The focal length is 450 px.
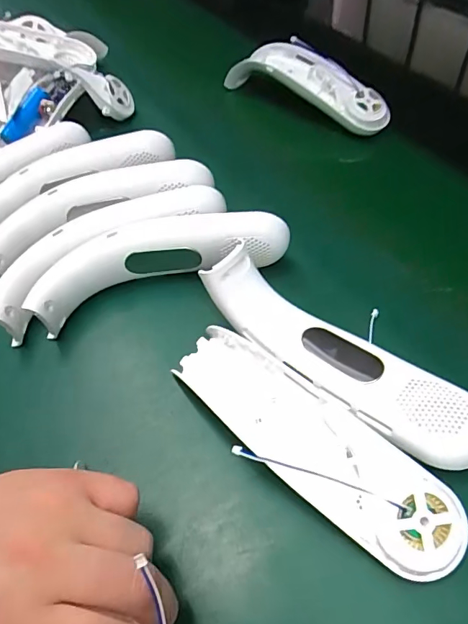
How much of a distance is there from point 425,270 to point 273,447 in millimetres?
202

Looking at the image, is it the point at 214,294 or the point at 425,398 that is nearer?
the point at 425,398

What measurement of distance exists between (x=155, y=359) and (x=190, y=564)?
13.7 centimetres

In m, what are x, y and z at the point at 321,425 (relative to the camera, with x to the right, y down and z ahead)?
(0.050, 0.065, 0.254)

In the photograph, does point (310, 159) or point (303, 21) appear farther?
point (303, 21)

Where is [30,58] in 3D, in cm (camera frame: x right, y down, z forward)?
(-21.1, -26.2, 47.4)

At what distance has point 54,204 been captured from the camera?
37.8cm

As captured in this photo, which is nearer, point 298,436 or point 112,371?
point 298,436

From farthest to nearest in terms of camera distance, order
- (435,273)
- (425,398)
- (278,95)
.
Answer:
(278,95) → (435,273) → (425,398)

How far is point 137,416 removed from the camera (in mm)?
303

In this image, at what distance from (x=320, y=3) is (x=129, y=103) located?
46.6cm

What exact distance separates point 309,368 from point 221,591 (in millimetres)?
142

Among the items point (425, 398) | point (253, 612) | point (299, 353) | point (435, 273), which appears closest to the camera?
point (253, 612)

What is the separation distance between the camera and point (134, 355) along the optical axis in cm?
33.1

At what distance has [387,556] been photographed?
22.5 cm

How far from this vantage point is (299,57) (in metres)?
0.50

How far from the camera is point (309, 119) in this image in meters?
0.49

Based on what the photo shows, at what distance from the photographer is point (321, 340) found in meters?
0.31

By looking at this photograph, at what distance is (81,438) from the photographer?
295 millimetres

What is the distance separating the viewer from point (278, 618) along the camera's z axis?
0.23 metres

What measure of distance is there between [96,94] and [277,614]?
0.49 m

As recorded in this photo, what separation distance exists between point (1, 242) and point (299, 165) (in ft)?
1.04

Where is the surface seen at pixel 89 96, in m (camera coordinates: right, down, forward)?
(-0.153, -0.229, 0.484)
